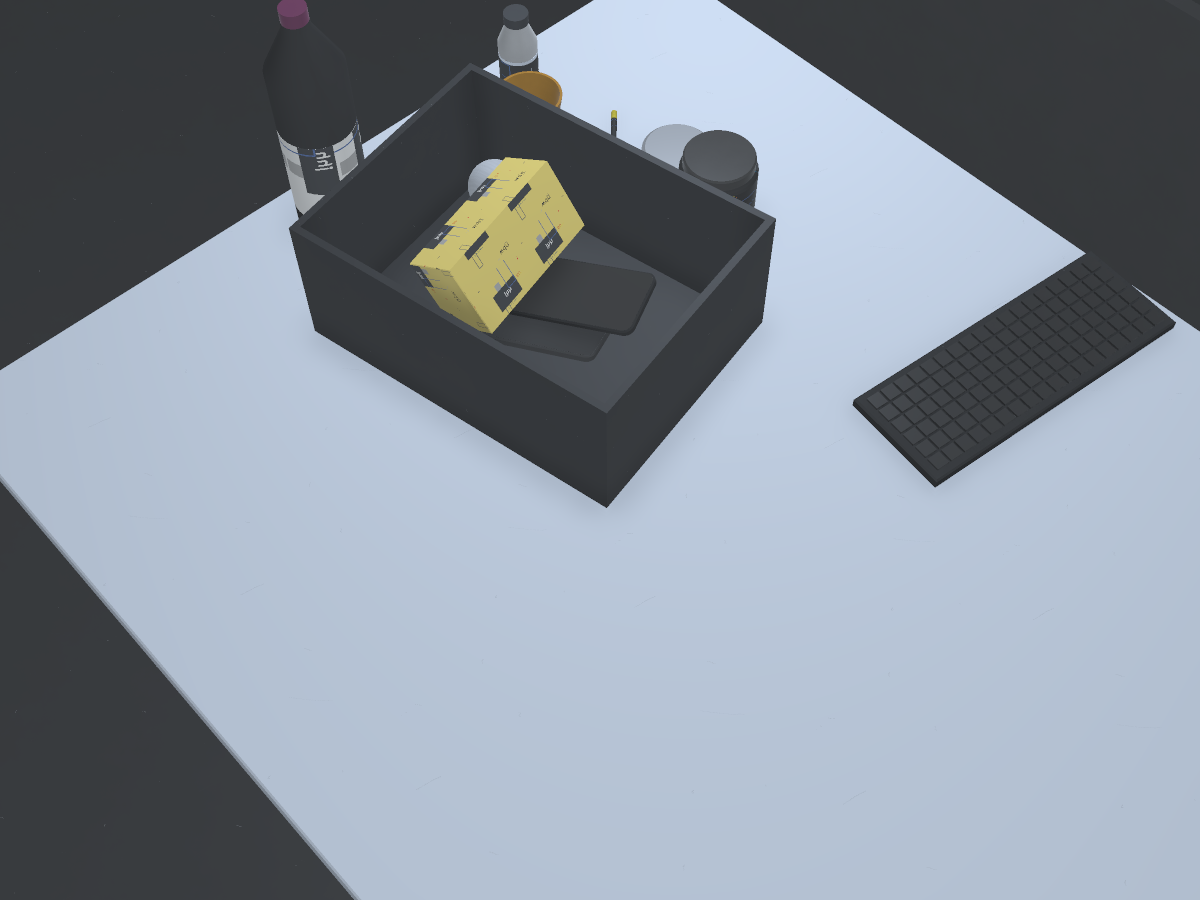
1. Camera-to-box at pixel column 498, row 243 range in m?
1.53 meters
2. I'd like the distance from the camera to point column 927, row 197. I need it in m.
1.83 meters
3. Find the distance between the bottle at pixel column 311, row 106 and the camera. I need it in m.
1.61 meters
